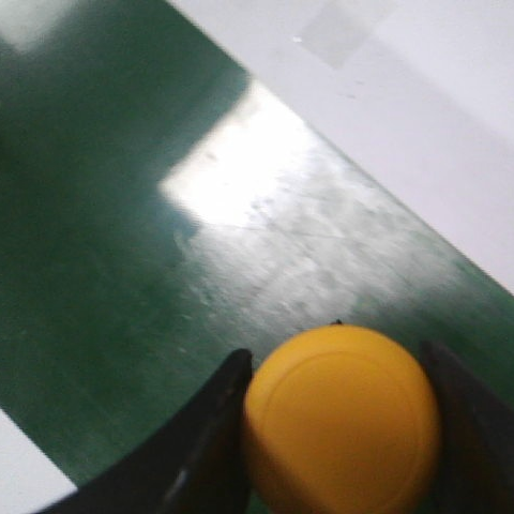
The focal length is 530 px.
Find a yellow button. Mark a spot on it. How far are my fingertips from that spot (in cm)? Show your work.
Where the fingertips would meet: pixel (346, 389), depth ≈ 11.7 cm
Yellow button: pixel (342, 418), depth ≈ 9.3 cm
Ahead = object depth − fingertip depth = 9.3 − 11.7 = -2.4 cm
Right of the fingertips ≈ -0.1 cm
Down from the fingertips ≈ -0.2 cm
Distance = √(ahead² + right² + down²) = √((-2.4)² + (-0.1)² + (-0.2)²) = 2.4 cm
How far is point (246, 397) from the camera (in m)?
0.098
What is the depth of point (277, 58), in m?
0.277
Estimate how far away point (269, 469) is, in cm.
9.1
